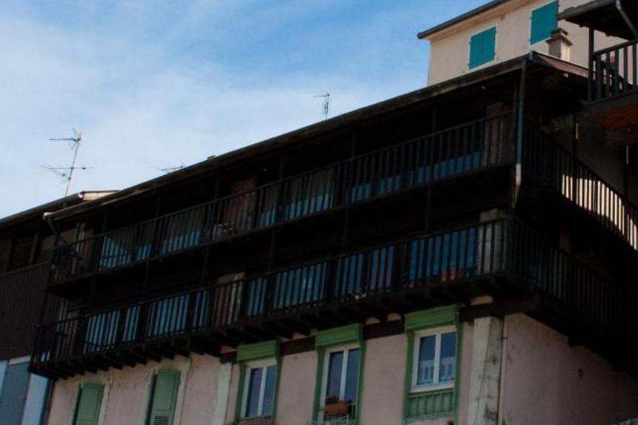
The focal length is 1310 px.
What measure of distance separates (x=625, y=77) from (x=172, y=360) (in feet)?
39.0

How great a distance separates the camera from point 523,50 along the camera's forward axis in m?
32.0

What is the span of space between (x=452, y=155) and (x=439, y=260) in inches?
93.6

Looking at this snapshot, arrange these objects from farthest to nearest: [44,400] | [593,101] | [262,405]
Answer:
[44,400], [262,405], [593,101]

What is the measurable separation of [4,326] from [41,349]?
10.0 feet

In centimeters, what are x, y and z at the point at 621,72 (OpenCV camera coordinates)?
(534, -247, 2273)

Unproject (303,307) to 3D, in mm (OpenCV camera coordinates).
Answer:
(-281, 1759, 24737)

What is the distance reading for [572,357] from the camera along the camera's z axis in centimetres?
2334

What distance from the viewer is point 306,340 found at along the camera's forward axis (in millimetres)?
25470

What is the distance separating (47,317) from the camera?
108 ft

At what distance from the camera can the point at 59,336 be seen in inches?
1231

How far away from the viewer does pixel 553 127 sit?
24.1 metres

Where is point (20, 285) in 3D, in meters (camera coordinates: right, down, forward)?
(-7.52, 1.83, 34.23)

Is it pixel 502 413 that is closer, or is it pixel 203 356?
pixel 502 413

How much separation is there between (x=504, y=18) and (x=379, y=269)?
467 inches

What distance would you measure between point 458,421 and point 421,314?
7.32 ft

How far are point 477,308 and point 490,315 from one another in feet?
1.12

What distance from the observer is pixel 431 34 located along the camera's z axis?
1397 inches

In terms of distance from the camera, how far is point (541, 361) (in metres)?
22.6

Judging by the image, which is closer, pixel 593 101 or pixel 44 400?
pixel 593 101

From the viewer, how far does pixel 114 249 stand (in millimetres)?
31156

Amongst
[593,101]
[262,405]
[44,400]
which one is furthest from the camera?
[44,400]
